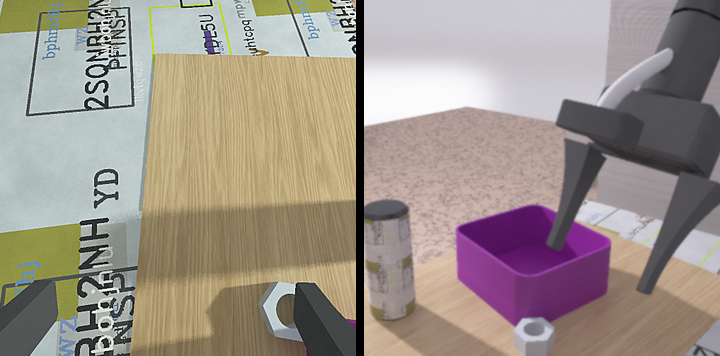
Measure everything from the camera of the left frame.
How far is the spot at pixel <110, 10> to the nut at <270, 313>? 39.7 cm.
What's the depth to the nut at <270, 313>? 19.9 cm.
please estimate depth for the spot at pixel <298, 65> 31.2 cm.
Distance between the spot at pixel <215, 83> and the spot at pixel <165, 111> please 6.9 cm.
